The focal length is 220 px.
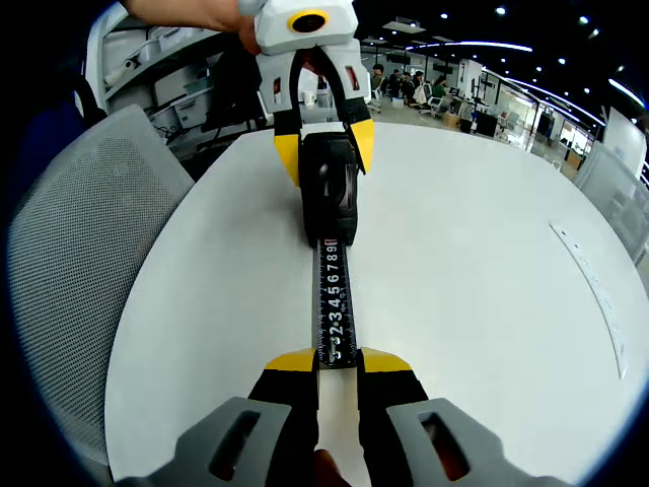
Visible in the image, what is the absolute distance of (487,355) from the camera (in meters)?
0.113

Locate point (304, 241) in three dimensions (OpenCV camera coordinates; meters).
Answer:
(-0.025, -0.007, 0.196)

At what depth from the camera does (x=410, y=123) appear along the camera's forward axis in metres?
3.576

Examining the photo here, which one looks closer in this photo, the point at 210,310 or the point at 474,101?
the point at 210,310

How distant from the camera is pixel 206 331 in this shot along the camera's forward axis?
0.135 meters

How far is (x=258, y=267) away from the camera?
0.177 metres

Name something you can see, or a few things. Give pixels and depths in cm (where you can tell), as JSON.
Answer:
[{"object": "grey mesh chair", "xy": [72, 232]}, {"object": "white power strip", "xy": [590, 284]}, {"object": "black tape measure case", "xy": [331, 186], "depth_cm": 15.6}, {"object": "dark blade", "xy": [335, 300], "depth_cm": 13.6}]

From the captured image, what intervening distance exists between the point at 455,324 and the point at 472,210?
0.547ft

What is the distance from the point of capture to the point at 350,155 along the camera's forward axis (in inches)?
6.07

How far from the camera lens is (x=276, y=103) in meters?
0.148

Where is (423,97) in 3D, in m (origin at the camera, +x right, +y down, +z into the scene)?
(2.334, -3.882, 4.162)

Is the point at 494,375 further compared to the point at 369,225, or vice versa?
the point at 369,225

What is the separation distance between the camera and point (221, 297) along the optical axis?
15.6cm

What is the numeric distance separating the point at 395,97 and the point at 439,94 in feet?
4.302

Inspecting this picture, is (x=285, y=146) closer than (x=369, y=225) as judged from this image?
Yes

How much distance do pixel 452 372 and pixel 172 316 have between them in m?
0.220

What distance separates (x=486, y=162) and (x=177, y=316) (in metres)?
0.570

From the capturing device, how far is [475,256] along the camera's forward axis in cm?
17.9
